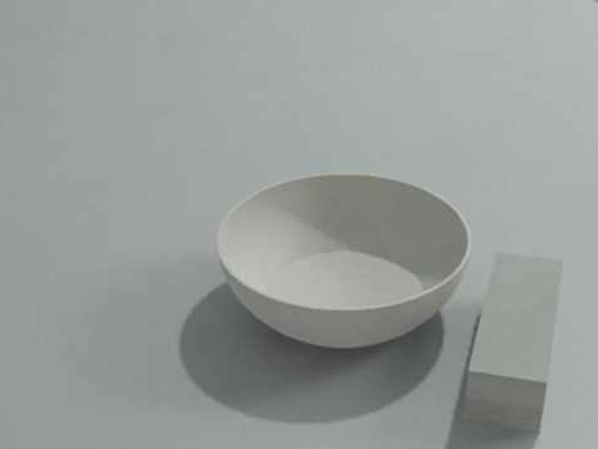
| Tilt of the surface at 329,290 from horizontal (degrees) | 0 |
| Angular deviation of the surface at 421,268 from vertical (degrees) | 46 |
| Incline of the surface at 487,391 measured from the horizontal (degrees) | 90 |
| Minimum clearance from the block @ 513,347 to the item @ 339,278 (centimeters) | 1.0 |
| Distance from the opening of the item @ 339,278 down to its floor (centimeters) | 2.9 |
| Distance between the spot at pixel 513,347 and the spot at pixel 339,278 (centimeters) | 9.2 |
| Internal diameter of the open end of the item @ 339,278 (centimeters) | 9.5 |
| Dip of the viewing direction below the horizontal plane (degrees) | 32 |
